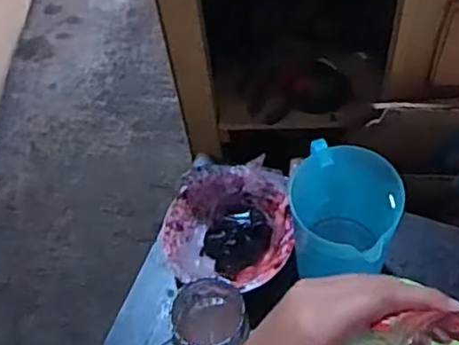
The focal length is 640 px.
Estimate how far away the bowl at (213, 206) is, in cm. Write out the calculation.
Opposite edges: (161, 226), (293, 226)
True size ≈ 15.8 cm
Apparent size = 293 − 161 = 132 px
Distance from the camera = focal length × true size ÷ apparent size = 640 × 15.8 ÷ 132 = 76.6 cm
